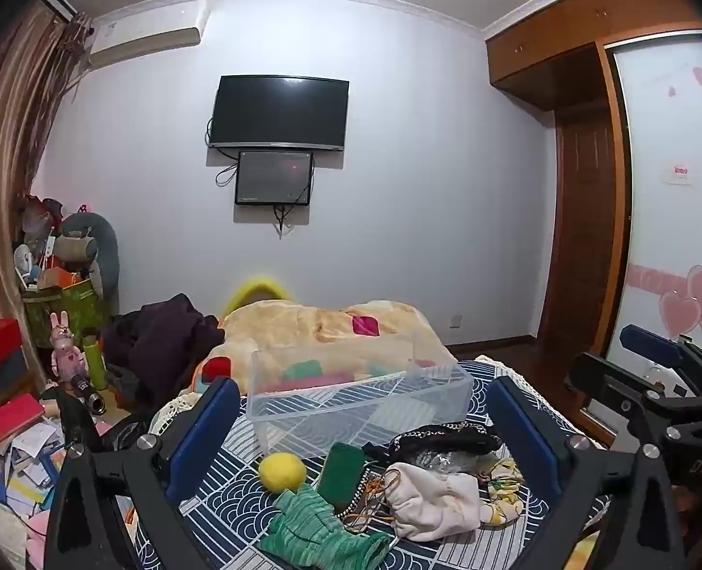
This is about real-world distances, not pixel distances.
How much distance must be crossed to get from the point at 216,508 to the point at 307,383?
24.6 centimetres

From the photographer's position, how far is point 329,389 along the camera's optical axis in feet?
1.434

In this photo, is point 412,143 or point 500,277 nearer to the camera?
point 412,143

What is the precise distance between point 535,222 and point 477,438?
2.322m

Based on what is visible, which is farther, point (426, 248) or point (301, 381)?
point (426, 248)

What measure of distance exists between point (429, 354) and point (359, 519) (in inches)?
10.14

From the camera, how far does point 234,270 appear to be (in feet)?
5.144

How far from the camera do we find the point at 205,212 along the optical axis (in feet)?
4.766

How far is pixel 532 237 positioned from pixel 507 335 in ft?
2.724

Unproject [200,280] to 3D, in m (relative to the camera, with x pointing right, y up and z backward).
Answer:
(-0.850, 0.030, -1.527)

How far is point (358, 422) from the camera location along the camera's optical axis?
11.53 inches

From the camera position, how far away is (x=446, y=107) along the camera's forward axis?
1.635 m

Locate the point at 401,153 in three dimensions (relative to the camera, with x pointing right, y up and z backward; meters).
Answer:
(0.296, 0.792, -1.645)

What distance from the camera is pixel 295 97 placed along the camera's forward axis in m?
1.363

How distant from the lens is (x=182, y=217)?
1.424 metres

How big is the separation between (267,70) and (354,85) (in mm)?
528

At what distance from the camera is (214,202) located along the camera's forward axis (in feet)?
4.775

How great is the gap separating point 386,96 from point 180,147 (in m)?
1.237

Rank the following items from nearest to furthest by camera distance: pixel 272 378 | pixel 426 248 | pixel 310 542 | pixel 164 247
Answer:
pixel 310 542 < pixel 272 378 < pixel 164 247 < pixel 426 248

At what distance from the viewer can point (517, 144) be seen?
5.967 ft

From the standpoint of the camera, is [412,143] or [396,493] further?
[412,143]

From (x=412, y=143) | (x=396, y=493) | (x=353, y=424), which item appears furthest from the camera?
(x=412, y=143)

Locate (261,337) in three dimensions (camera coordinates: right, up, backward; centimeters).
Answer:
(-25.5, -14.8, -81.3)
